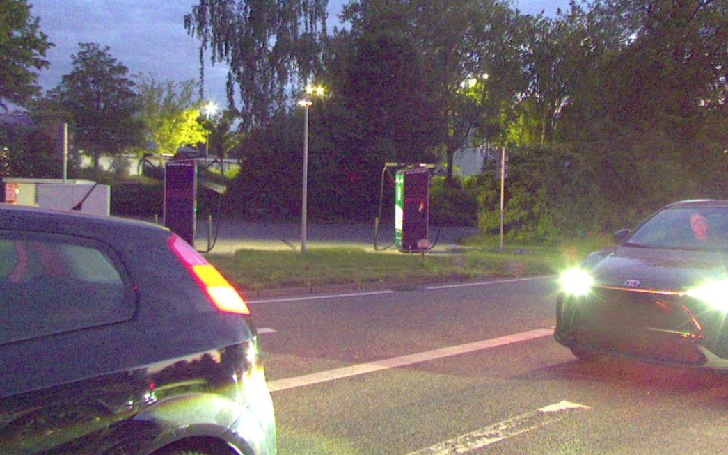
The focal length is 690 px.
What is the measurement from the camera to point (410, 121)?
36627mm

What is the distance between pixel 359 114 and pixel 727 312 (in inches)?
1248

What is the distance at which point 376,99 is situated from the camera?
36743 mm

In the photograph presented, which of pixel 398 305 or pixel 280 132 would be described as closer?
pixel 398 305

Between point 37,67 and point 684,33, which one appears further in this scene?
point 684,33

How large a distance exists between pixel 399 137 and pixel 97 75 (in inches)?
824

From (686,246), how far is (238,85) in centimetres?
2970

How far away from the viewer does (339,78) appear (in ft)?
121

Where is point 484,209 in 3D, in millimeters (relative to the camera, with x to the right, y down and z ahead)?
(4185, -621, 24424)

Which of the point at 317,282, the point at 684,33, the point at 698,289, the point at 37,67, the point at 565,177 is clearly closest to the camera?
the point at 698,289

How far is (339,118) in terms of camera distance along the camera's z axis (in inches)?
1425

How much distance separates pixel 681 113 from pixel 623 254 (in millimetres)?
27956

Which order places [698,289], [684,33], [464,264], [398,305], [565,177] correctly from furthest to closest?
[684,33] → [565,177] → [464,264] → [398,305] → [698,289]

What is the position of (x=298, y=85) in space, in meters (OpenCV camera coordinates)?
(-3.44, -7.08, 35.52)

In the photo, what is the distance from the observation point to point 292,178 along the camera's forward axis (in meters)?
35.0

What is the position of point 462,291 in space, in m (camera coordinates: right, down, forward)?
(1.66, 1.05, 11.97)

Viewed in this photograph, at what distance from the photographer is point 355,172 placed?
35.9m

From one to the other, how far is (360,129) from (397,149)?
91.0 inches

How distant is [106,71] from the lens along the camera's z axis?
43886mm

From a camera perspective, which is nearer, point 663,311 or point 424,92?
point 663,311

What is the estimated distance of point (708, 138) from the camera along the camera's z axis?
2980 centimetres

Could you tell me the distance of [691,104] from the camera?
32.9 metres

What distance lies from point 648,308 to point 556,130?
5547cm
